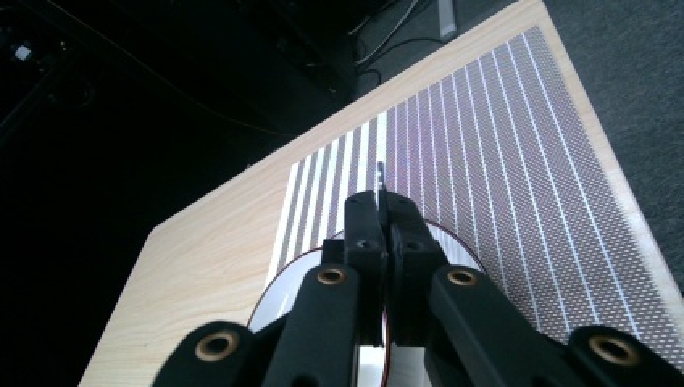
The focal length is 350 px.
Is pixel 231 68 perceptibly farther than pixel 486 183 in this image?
Yes

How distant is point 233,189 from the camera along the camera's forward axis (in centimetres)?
56.0

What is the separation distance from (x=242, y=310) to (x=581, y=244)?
0.313 meters

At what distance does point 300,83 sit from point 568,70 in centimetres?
147.8

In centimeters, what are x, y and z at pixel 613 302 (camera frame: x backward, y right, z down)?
(-16.4, 12.9, 5.2)

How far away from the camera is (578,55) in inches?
41.46

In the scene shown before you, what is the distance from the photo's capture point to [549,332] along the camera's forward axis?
17.5cm

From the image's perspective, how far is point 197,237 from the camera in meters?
0.561

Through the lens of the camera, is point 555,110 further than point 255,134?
No

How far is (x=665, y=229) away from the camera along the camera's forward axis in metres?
0.711

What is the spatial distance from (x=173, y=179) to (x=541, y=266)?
1526mm

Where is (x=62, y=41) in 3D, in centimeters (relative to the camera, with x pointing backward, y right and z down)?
(-120.7, -96.8, -52.8)

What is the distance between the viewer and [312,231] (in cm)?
35.5

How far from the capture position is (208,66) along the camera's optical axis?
142.3 cm

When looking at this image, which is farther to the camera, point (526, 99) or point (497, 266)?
point (526, 99)

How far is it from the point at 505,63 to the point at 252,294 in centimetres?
32.6

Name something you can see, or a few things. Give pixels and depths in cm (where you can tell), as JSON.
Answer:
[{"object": "thin handle", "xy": [381, 173]}, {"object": "placemat", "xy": [484, 145], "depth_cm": 26.1}]

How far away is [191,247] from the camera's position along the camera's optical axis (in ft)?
1.830
